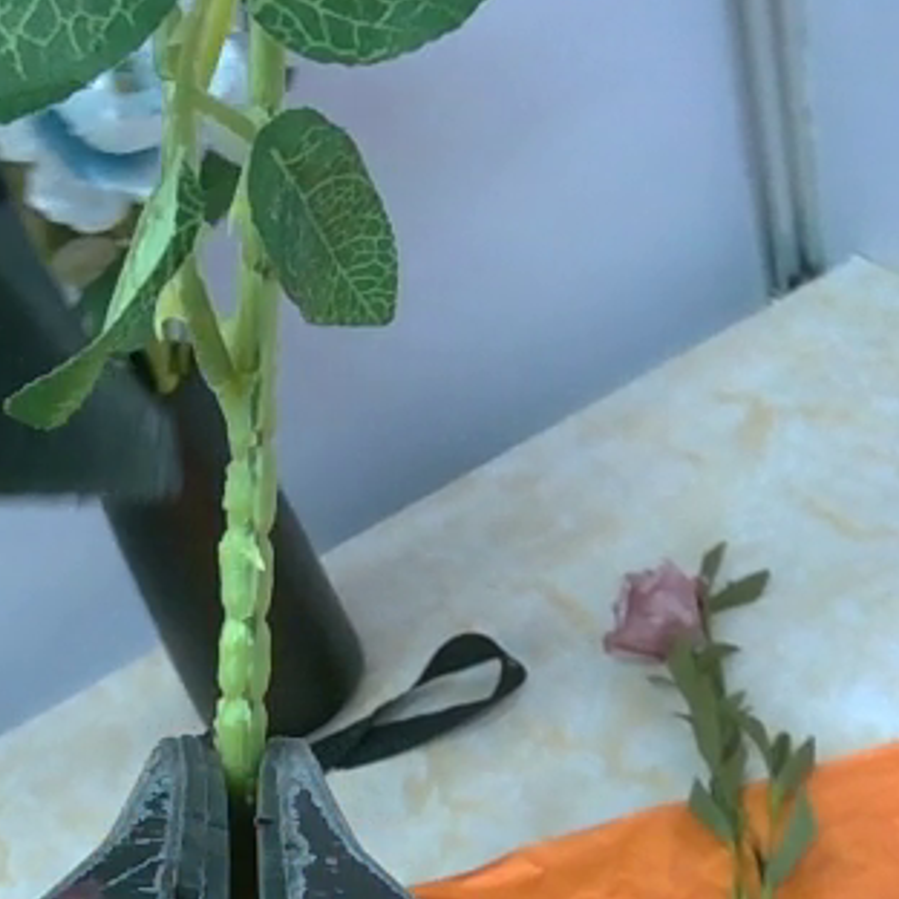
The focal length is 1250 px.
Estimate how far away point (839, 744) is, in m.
0.557
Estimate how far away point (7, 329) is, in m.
0.234
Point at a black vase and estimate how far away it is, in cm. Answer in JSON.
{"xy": [171, 528], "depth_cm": 59.6}
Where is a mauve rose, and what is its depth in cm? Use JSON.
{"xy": [655, 629], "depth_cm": 60.6}
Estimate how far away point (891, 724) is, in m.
0.554
